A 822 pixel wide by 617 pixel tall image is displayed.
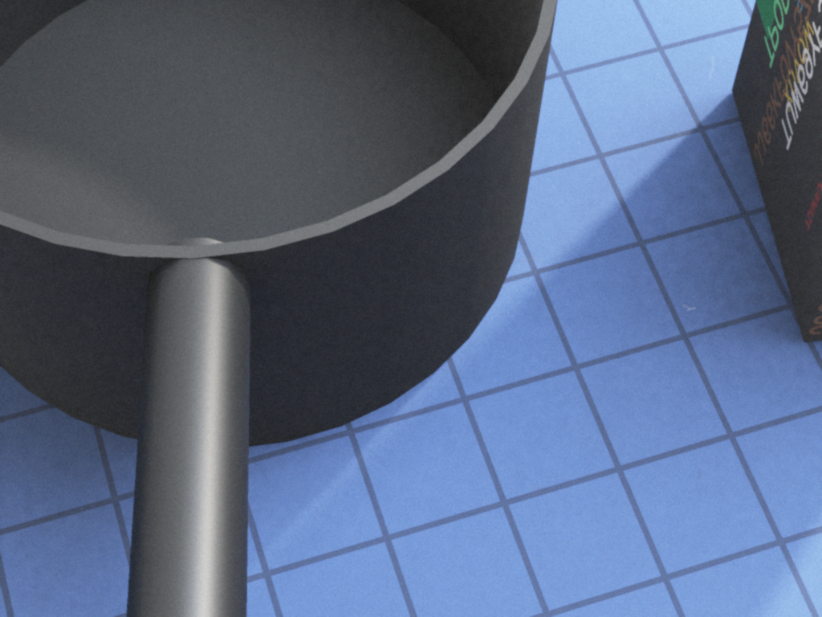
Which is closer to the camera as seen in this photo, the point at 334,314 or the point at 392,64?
the point at 334,314

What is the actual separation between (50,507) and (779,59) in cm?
22.1

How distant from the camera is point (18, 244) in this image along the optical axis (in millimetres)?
366

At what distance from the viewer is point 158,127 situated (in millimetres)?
487

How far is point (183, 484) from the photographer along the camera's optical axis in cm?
31.9

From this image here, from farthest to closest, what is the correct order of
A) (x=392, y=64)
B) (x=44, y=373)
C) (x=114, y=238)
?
(x=392, y=64) → (x=114, y=238) → (x=44, y=373)

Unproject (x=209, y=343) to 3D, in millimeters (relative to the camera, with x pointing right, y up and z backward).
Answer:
(-40, -7, -343)

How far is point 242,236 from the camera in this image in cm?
46.8

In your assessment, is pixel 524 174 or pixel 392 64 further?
pixel 392 64

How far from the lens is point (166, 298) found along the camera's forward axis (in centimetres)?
35.2

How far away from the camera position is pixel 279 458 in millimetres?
439

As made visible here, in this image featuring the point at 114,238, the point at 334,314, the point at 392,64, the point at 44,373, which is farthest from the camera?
the point at 392,64

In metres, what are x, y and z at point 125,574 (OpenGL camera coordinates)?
(-0.070, -0.065, -0.422)

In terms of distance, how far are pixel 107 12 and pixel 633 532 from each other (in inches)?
8.67

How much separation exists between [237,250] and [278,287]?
1.8cm

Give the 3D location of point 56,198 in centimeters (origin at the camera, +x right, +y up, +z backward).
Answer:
(-9.8, 3.1, -47.5)

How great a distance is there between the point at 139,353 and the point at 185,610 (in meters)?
0.107

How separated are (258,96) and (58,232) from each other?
14.4 cm

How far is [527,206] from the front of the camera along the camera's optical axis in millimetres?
479

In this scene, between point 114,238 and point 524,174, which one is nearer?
point 524,174

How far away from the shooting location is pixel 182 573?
1.005 ft

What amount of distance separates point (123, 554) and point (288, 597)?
0.141 feet

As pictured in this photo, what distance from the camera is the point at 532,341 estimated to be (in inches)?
17.98
